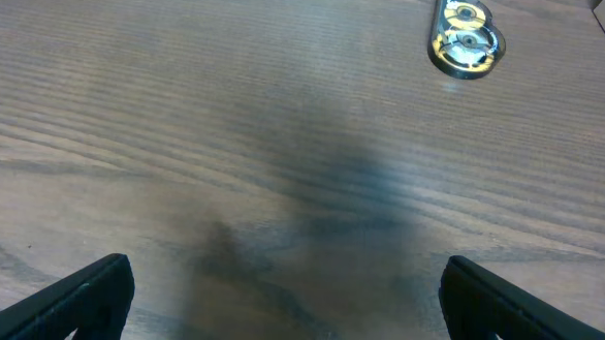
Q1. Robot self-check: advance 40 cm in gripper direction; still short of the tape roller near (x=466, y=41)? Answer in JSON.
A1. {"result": false}

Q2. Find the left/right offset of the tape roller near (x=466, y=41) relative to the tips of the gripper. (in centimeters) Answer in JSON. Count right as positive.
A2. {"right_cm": 12.3}

